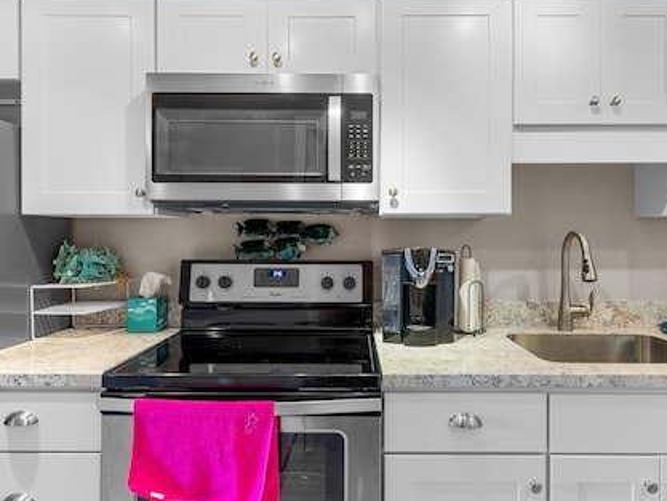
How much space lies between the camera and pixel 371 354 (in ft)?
6.43

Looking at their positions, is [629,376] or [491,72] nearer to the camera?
[629,376]

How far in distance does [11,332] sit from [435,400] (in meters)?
1.42

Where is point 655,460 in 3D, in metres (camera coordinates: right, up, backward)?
(0.88, -0.57, -1.70)

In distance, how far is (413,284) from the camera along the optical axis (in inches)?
82.4

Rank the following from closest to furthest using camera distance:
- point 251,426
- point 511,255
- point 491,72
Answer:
point 251,426, point 491,72, point 511,255

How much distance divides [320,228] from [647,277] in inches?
51.3

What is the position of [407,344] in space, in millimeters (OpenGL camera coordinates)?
(247, -314, -2084)

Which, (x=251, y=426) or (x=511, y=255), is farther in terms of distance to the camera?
(x=511, y=255)

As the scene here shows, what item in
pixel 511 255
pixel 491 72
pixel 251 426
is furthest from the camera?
pixel 511 255

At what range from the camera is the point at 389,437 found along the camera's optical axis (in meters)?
1.72

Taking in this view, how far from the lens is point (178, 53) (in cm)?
209

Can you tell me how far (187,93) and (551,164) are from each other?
52.1 inches

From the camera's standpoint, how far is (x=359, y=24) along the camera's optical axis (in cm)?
208

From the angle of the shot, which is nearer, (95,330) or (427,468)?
(427,468)

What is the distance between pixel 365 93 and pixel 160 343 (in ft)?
3.58

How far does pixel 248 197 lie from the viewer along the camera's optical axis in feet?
6.66

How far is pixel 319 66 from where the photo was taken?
2.08 m

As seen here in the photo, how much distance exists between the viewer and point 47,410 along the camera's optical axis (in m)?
1.74

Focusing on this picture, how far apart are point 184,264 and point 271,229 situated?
0.35m

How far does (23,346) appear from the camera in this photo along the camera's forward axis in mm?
2105

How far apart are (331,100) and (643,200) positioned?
1274 millimetres

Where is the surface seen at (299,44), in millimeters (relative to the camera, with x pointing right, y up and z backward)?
(-114, 706, -2086)
